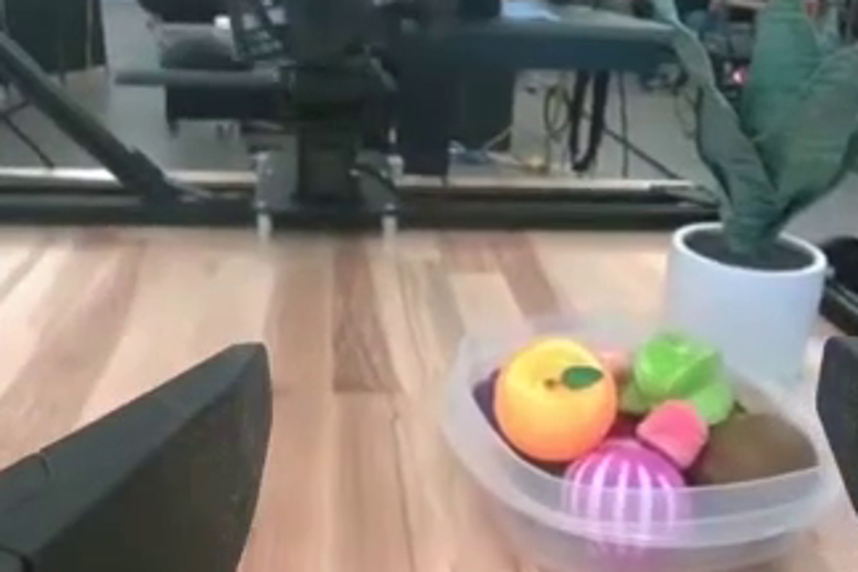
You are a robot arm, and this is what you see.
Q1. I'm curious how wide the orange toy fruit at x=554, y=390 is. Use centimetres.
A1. ~5 centimetres.

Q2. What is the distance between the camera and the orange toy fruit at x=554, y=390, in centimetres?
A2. ~35 centimetres.

